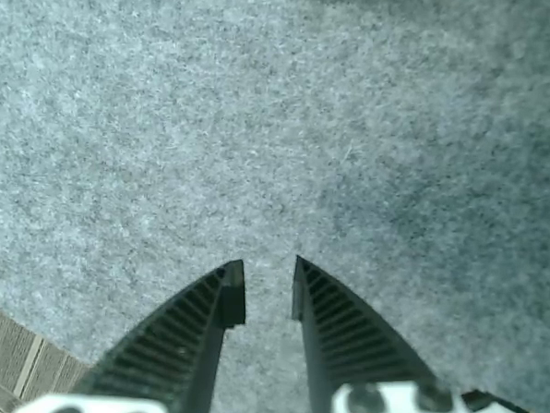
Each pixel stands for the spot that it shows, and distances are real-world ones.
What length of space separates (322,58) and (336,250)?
7.4 centimetres

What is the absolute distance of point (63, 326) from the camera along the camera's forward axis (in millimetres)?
205

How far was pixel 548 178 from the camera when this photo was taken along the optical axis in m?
0.14

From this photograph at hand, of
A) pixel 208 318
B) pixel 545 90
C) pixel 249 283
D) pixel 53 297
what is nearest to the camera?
pixel 208 318

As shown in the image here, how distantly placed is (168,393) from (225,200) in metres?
0.10

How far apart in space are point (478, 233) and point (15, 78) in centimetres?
20.6

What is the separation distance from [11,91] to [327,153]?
147mm

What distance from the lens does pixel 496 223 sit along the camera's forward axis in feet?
0.50

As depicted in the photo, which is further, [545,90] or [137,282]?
[137,282]

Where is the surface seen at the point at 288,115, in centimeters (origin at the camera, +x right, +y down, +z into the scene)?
(0.5, -3.5, 16.2)

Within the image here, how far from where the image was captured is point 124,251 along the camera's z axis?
0.19 metres

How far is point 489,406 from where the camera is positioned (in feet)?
0.53

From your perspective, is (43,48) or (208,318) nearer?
(208,318)

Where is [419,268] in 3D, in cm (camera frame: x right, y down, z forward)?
(5.5, 2.4, 16.1)

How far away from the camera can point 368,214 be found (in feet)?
0.53

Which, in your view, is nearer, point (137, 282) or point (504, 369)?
point (504, 369)

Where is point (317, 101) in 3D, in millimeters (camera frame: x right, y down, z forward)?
(16, -40, 158)

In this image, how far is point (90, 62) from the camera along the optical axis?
0.18 m

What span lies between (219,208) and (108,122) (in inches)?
2.43

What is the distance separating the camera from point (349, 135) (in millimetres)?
158

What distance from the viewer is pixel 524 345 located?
15.5 centimetres

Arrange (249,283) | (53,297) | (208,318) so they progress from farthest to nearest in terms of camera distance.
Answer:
(53,297) > (249,283) > (208,318)
